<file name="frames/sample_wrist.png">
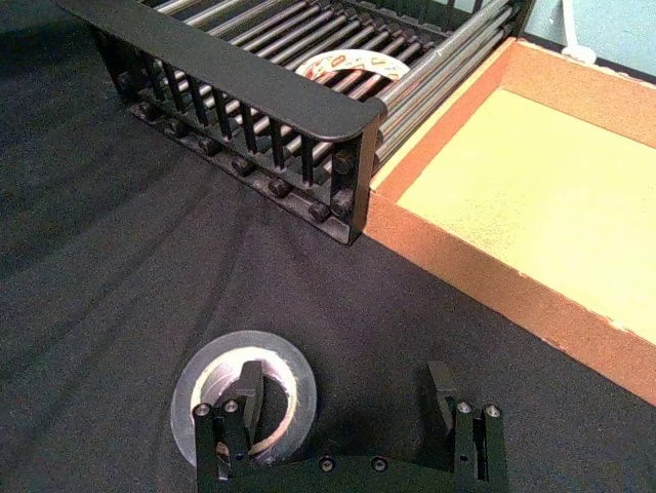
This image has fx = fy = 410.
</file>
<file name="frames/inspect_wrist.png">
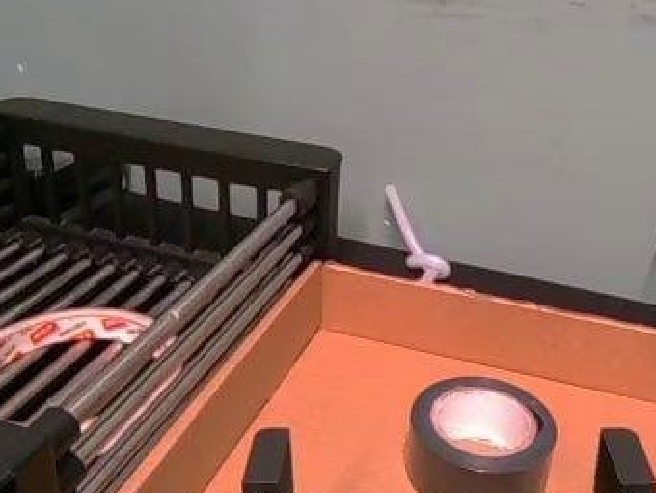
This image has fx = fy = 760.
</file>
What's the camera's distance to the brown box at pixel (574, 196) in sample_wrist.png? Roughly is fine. roughly 0.26m
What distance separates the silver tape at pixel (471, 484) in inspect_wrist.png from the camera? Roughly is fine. roughly 0.28m
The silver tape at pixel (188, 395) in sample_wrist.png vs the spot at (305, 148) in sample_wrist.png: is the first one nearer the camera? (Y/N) Y
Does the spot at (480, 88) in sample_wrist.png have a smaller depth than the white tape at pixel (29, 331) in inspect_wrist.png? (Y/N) Y
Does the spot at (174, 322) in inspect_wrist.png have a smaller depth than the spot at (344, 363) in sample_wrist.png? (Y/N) N
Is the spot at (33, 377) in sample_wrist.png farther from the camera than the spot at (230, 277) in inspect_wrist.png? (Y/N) N
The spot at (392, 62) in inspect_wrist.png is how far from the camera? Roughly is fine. roughly 0.46m
